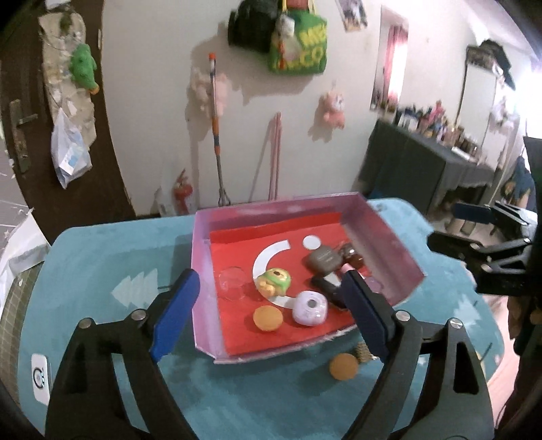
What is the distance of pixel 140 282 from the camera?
288mm

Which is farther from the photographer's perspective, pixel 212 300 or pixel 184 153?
pixel 184 153

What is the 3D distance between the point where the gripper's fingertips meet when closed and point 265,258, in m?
0.218

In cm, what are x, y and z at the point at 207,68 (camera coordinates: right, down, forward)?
(-33.5, -80.5, 89.3)

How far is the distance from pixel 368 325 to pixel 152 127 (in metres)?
1.329

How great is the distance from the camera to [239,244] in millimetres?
364

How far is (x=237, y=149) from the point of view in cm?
125.5

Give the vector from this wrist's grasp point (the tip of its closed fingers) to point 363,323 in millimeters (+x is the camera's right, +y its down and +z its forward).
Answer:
(44, 15, -49)

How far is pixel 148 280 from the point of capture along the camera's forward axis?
29.3 cm

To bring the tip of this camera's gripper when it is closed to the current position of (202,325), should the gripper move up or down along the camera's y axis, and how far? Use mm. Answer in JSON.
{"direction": "down", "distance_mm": 90}

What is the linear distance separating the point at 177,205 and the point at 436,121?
2.156 metres

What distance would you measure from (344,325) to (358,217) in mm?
225

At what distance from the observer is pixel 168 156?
1.168 m

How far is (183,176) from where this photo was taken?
1252mm

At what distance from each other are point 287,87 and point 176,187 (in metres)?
0.929

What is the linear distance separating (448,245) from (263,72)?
47.57 inches

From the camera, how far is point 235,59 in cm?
89.6

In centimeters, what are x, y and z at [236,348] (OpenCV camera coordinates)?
(-4.1, 16.6, 22.3)

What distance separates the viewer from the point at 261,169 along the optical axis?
138.6cm

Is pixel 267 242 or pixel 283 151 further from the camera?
pixel 283 151

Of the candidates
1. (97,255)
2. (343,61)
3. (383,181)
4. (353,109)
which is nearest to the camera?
(97,255)

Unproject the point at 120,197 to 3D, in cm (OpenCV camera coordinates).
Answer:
(-98.1, -12.1, 112.2)

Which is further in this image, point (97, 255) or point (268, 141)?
point (268, 141)

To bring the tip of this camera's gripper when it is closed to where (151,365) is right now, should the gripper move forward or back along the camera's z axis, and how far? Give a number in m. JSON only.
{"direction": "back", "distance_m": 0.083}

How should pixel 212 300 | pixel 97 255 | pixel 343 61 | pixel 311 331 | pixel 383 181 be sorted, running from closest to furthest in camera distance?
pixel 311 331 < pixel 212 300 < pixel 97 255 < pixel 343 61 < pixel 383 181

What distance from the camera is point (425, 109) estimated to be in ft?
4.031

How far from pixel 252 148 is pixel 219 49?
663 millimetres
